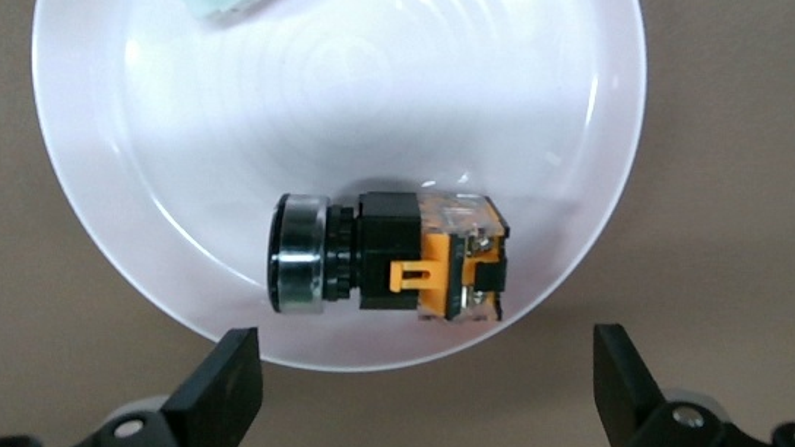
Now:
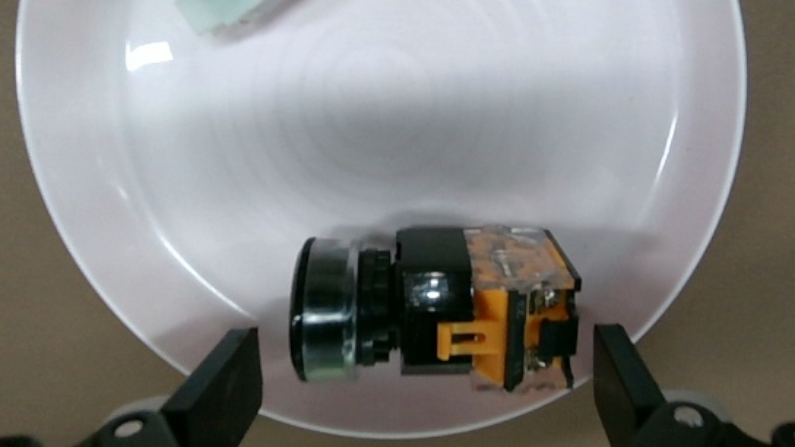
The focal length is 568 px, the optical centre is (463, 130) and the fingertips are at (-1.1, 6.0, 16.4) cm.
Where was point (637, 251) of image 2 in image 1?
[560, 215]
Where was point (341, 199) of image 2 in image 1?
[313, 168]
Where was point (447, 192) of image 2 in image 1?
[404, 163]
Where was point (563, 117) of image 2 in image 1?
[502, 103]
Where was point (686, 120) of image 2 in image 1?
[600, 109]
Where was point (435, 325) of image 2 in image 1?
[389, 263]
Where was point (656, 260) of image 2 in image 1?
[575, 222]
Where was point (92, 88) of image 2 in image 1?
[97, 63]
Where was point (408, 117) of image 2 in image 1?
[372, 98]
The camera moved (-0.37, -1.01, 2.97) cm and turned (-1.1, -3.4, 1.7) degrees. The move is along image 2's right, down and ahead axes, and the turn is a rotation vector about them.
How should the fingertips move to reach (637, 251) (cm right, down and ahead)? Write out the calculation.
Match in image 1: (560, 215)
Lens distortion: small
With the camera's turn undone = (560, 215) rotated by (1.1, 3.4, -1.7) degrees = (597, 201)
Disparity in y = 201 - 251 = -50 px
Pixels from centre = 201 - 130 = 71 px
Depth = (focal length * move down - pixels from centre * move ahead) / disparity = (568 * (-1.01) - 71 * 2.97) / (-50) = (-573.68 - 210.87) / (-50) = -784.55 / (-50) = 15.7 cm
Right of the camera = (x - centre x) * depth / focal length = (637 - 463) * 15.7 / 568 = 4.8 cm
Down from the camera = (y - centre y) * depth / focal length = (251 - 130) * 15.7 / 568 = 3.3 cm
From the fingertips = (right, down, depth) - fingertips = (4.8, 3.3, 15.7) - (-1.1, 6.0, 16.4) = (5.9, -2.7, -0.7) cm
If I closed now, would that point be between the fingertips? no
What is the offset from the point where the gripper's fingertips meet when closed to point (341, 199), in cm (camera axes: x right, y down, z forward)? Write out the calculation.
Match in image 1: (313, 168)
Lens distortion: small
With the camera's turn undone = (313, 168) rotated by (1.1, 3.4, -1.7) degrees = (350, 160)
Disparity in y = 160 - 199 = -39 px
Pixels from centre = 160 - 130 = 30 px
Depth = (focal length * move down - pixels from centre * move ahead) / disparity = (568 * (-1.01) - 30 * 2.97) / (-39) = (-573.68 - 89.1) / (-39) = -662.78 / (-39) = 17.0 cm
Right of the camera = (x - centre x) * depth / focal length = (341 - 463) * 17.0 / 568 = -3.7 cm
Down from the camera = (y - centre y) * depth / focal length = (199 - 130) * 17.0 / 568 = 2.1 cm
From the fingertips = (right, down, depth) - fingertips = (-3.7, 2.1, 17.0) - (-1.1, 6.0, 16.4) = (-2.6, -3.9, 0.6) cm
If I closed now, would that point be between the fingertips? no
